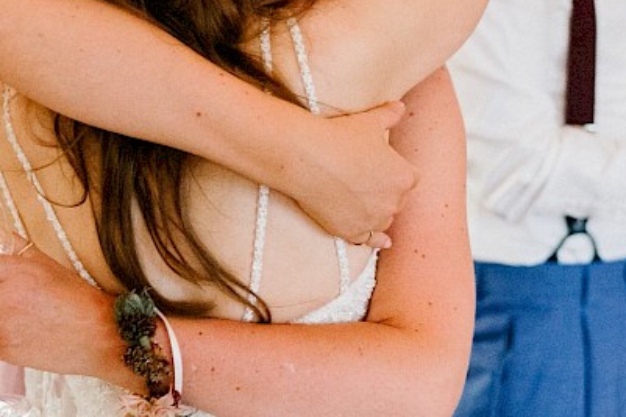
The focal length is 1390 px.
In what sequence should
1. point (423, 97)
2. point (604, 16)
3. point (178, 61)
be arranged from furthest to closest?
point (604, 16)
point (423, 97)
point (178, 61)

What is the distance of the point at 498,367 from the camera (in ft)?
6.68

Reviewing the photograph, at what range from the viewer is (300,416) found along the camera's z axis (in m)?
1.17

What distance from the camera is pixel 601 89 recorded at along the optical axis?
2.06 meters

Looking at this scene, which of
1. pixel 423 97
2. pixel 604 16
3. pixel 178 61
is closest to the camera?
pixel 178 61

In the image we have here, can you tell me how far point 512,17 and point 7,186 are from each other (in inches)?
37.4

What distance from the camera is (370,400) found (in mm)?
1186

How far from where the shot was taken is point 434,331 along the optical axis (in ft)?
4.07

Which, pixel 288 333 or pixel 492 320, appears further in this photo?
pixel 492 320

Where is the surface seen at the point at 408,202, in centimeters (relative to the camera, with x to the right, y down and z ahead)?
(9, -1, 127)

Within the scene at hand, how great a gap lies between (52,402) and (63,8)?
1.47ft

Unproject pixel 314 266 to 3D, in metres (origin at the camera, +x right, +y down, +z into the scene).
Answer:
(0.00, 0.05, 1.21)

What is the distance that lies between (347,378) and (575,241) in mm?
926

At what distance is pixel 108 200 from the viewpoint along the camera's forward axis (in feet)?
3.77

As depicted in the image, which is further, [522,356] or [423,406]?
[522,356]

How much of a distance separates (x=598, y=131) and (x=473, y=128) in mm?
221

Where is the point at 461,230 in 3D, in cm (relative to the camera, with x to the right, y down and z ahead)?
(14, 2, 129)

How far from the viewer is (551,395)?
2007mm

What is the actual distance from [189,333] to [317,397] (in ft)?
0.40

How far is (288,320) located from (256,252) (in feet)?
0.24

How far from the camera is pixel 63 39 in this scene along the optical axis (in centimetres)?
107

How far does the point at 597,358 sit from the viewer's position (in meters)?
2.01

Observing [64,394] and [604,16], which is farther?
[604,16]
